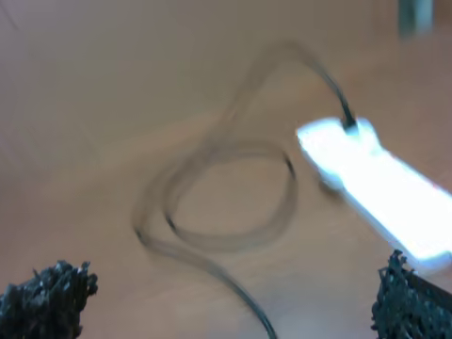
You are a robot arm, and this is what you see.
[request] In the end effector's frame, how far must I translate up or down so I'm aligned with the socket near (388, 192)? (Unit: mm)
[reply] The gripper should go 67 mm down.
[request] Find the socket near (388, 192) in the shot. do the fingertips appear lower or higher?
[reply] The fingertips are lower in the shot.
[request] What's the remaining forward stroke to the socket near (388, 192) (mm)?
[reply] 178 mm along the approach axis.
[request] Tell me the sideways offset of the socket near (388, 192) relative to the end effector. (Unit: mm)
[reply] 142 mm right, approximately.
